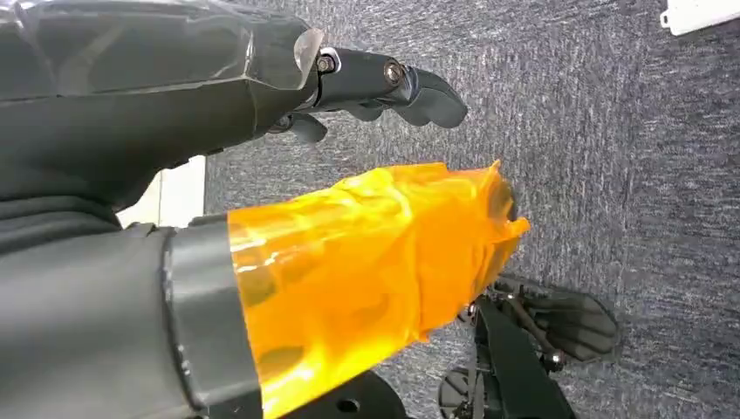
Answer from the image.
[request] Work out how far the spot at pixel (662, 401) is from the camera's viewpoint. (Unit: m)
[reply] 0.40 metres
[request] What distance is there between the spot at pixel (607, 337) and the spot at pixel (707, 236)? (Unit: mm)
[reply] 148 millimetres
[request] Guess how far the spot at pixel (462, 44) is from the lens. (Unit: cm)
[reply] 53 centimetres
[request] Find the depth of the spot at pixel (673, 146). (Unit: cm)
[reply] 39 centimetres
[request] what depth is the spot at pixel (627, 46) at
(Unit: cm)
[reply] 41 centimetres
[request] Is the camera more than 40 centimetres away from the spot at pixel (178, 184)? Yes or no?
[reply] yes
